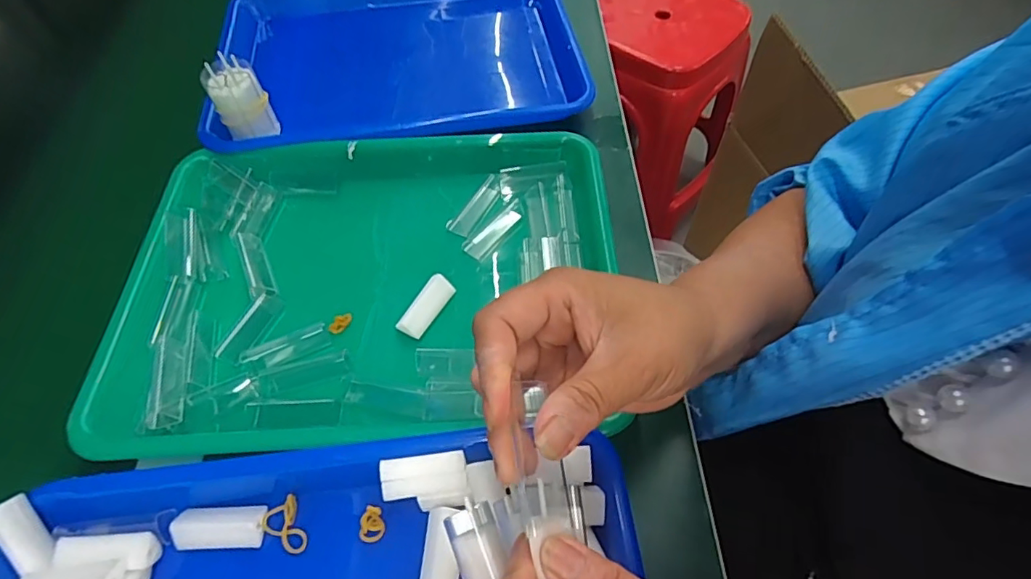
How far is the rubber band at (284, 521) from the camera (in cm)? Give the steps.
Edge pixels: (286, 495), (302, 553)
Physical size: about 3.3 cm
Size in the image = sqrt((302 - 286)^2 + (553 - 495)^2) = 60 px
Focal length: about 540 px
Depth = focal length * physical size / size in the image = 540 * 3.3 / 60 = 29.7 cm
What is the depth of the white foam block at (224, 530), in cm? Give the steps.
Edge pixels: (169, 530), (263, 527)
Physical size: about 5.2 cm
Size in the image = sqrt((263 - 169)^2 + (530 - 527)^2) = 94 px
Depth = focal length * physical size / size in the image = 540 * 5.2 / 94 = 29.9 cm
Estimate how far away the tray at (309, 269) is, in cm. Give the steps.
Edge pixels: (117, 308), (617, 269)
Physical size: about 35.7 cm
Size in the image = sqrt((617 - 117)^2 + (308 - 269)^2) = 502 px
Depth = focal length * physical size / size in the image = 540 * 35.7 / 502 = 38.4 cm
